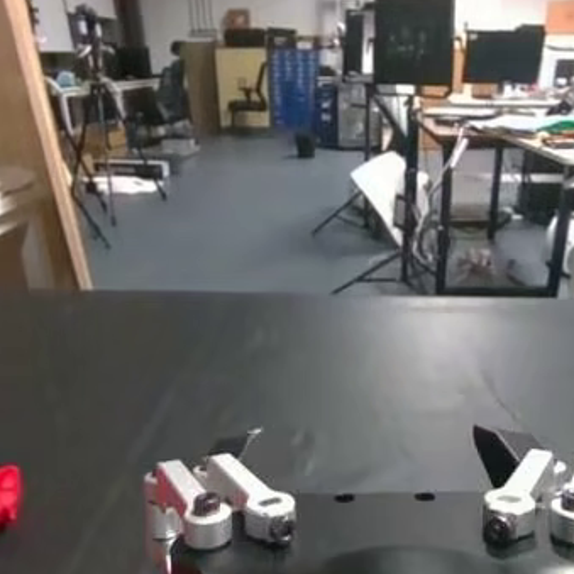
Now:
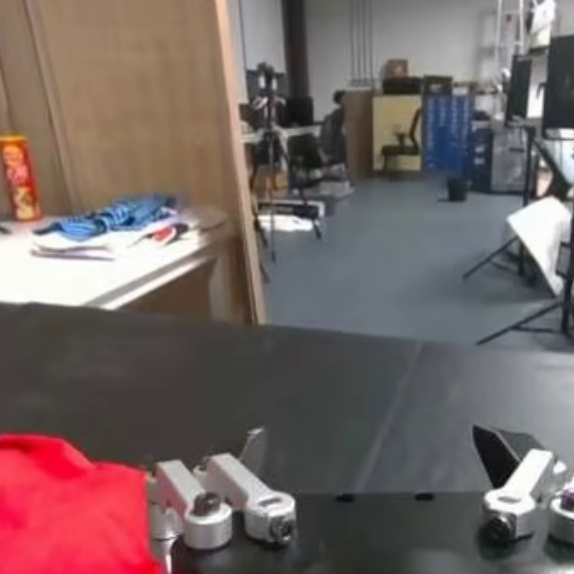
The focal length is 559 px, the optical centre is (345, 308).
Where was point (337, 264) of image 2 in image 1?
[184, 226]
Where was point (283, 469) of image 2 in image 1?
[64, 430]
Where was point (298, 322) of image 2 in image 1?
[143, 288]
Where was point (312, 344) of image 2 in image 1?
[112, 305]
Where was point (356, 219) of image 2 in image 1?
[203, 178]
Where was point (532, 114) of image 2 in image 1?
[366, 69]
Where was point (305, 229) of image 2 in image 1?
[149, 190]
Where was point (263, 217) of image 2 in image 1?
[99, 179]
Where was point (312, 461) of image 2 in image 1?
[96, 418]
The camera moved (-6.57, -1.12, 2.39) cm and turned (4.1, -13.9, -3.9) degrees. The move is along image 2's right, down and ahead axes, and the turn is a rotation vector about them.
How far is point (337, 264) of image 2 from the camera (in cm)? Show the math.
Same point in image 1: (184, 226)
Lens distortion: small
Without the rotation = (184, 226) rotated by (-4.1, 13.9, 3.9) degrees = (329, 263)
Parallax in x = 329 - 337 = -8 px, too small to triangulate
Depth ≈ 379.1 cm
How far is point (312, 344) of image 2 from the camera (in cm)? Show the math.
Same point in image 1: (112, 305)
Lens distortion: small
Without the rotation = (112, 305) rotated by (-4.1, 13.9, 3.9) degrees = (258, 334)
Parallax in x = 258 - 312 = -54 px
Pixels from centre = 258 - 345 = -87 px
Depth = (focal length × move right - pixels from centre × move ahead) / parallax = (559 × (-6.57) - (-87) × 2.39) / (-54) = (-3672.63 - (-207.93)) / (-54) = -3464.7 / (-54) = 64.2 cm
